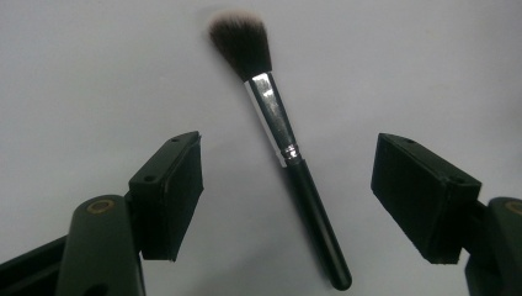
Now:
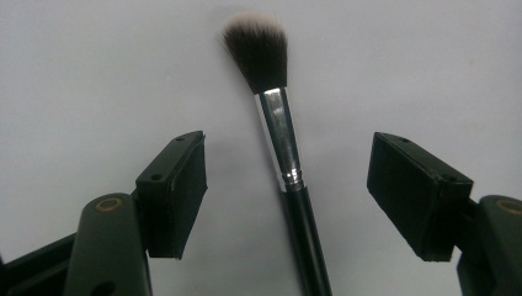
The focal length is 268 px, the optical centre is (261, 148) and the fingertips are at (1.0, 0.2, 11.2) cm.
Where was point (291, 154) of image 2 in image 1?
[286, 131]
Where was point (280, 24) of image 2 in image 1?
[257, 16]
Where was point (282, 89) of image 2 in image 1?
[269, 73]
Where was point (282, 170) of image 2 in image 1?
[280, 147]
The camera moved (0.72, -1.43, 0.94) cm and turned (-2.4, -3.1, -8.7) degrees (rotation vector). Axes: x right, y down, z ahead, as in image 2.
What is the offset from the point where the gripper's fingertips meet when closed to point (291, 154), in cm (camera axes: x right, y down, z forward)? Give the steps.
Same point in image 1: (286, 131)
Lens distortion: small
Corrected for the turn = (286, 131) rotated by (2.4, 3.1, 8.7) degrees = (304, 125)
Disparity in y = 125 - 154 = -29 px
Pixels from centre = 125 - 148 = -23 px
Depth = (focal length * move down - pixels from centre * move ahead) / disparity = (268 * (-1.43) - (-23) * 0.94) / (-29) = (-383.24 - (-21.62)) / (-29) = -361.62 / (-29) = 12.5 cm
Right of the camera = (x - centre x) * depth / focal length = (291 - 261) * 12.5 / 268 = 1.4 cm
Down from the camera = (y - centre y) * depth / focal length = (154 - 148) * 12.5 / 268 = 0.3 cm
Offset = (right, down, depth) - fingertips = (1.4, 0.3, 12.5) - (1.0, 0.2, 11.2) = (0.4, 0.1, 1.3) cm
Between the fingers? maybe
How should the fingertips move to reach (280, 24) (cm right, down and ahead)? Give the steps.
Same point in image 1: (257, 16)
Lens distortion: small
Corrected for the turn = (257, 16) rotated by (2.4, 3.1, 8.7) degrees = (293, 3)
Disparity in y = 3 - 24 = -21 px
Pixels from centre = 3 - 148 = -145 px
Depth = (focal length * move down - pixels from centre * move ahead) / disparity = (268 * (-1.43) - (-145) * 0.94) / (-21) = (-383.24 - (-136.3)) / (-21) = -246.94 / (-21) = 11.8 cm
Right of the camera = (x - centre x) * depth / focal length = (280 - 261) * 11.8 / 268 = 0.8 cm
Down from the camera = (y - centre y) * depth / focal length = (24 - 148) * 11.8 / 268 = -5.5 cm
Offset = (right, down, depth) - fingertips = (0.8, -5.5, 11.8) - (1.0, 0.2, 11.2) = (-0.2, -5.7, 0.6) cm
Between the fingers? no
